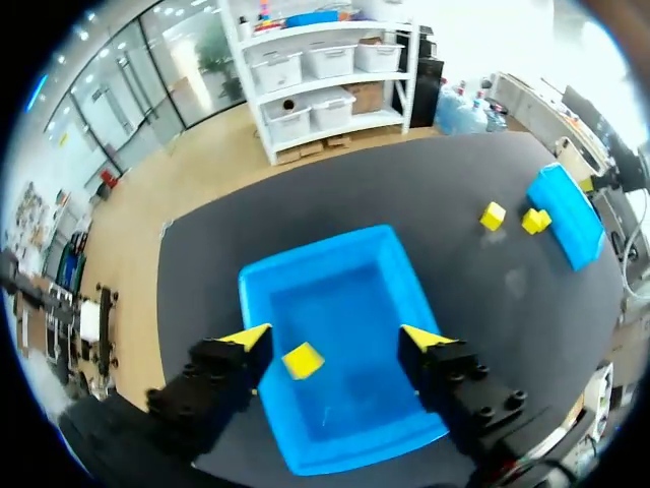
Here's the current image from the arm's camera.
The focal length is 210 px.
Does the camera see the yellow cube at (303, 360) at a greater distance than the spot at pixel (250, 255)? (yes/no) no
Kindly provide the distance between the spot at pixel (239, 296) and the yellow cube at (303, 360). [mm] 135
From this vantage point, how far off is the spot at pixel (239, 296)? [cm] 27.5
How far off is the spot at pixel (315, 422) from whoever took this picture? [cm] 19.0
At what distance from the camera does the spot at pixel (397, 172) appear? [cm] 36.0
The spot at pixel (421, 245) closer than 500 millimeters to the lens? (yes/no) yes
